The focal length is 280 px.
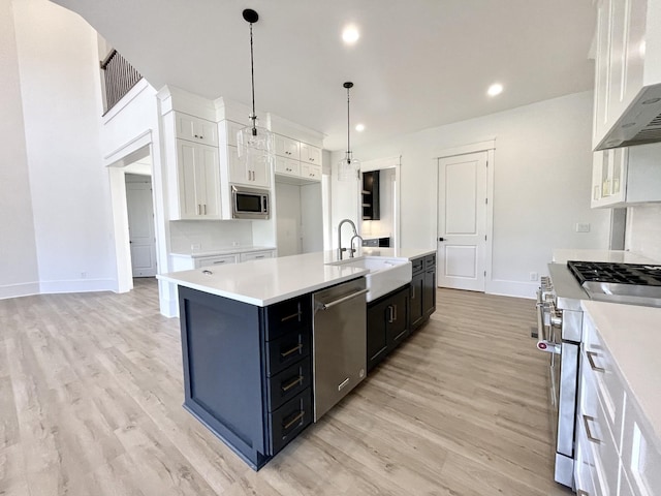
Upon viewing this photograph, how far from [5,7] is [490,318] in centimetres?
896

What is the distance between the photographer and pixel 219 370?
153 cm

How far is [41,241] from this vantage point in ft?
16.9

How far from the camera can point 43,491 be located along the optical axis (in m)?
1.28

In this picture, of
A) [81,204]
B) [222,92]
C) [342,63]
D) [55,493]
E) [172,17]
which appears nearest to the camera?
[55,493]

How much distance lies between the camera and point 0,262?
4805mm

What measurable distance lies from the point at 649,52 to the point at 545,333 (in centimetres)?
112

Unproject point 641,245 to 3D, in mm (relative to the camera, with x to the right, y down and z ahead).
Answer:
(2615, -22, 2350)

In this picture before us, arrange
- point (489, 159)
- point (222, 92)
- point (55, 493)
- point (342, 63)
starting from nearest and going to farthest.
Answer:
point (55, 493) < point (342, 63) < point (222, 92) < point (489, 159)

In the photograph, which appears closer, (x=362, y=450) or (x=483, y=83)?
(x=362, y=450)

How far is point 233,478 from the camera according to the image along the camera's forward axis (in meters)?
1.32

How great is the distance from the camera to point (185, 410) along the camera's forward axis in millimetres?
1819

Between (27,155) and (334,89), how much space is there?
5619mm

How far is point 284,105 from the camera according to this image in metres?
3.99

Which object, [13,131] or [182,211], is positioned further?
[13,131]

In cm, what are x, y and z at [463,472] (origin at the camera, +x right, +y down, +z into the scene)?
(63, 107, 133)

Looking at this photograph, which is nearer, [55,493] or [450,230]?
[55,493]

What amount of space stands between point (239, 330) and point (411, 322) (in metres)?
1.86

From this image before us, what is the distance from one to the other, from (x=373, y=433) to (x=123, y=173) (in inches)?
241

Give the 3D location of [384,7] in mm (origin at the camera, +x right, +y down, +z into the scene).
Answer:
(431, -1907, 2223)

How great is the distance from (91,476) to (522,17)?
13.7 ft

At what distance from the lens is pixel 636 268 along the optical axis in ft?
5.39

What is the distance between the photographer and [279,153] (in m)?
4.48
